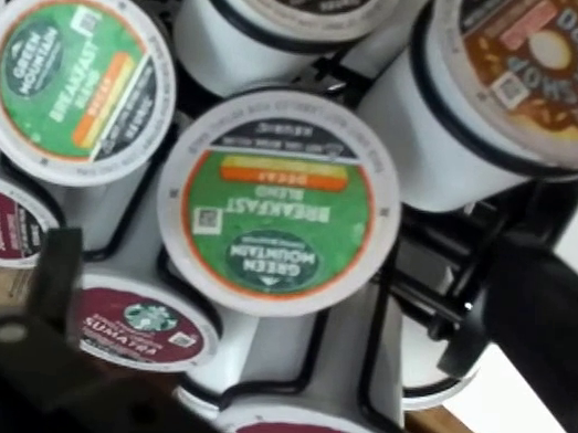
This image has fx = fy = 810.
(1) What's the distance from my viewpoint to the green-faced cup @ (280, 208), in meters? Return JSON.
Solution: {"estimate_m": 0.176}
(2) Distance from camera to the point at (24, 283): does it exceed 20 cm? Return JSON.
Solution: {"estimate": true}
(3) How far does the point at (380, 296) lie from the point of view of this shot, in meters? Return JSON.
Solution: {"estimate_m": 0.208}
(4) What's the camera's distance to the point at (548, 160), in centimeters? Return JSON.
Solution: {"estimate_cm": 16.7}
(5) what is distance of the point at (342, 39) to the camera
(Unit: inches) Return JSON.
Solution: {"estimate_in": 7.4}
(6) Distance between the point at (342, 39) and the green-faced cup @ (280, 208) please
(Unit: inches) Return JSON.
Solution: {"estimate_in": 1.7}
